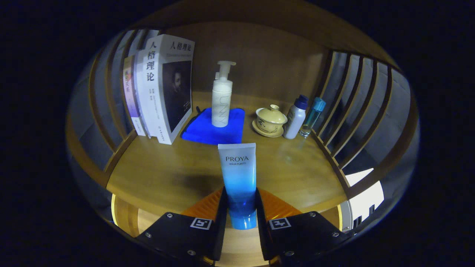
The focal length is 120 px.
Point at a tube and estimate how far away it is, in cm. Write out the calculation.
Position in the image: (238, 178)
Edge pixels: (224, 187), (256, 186)
Size in pixels = √((256 − 224)² + (187 − 186)²) = 32 px
Actual size ≈ 3.2 cm
Depth = focal length × actual size ÷ size in pixels = 120 × 3.2 ÷ 32 = 12.0 cm
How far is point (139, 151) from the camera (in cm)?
20.2
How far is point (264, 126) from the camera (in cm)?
28.8
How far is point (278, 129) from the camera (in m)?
0.293
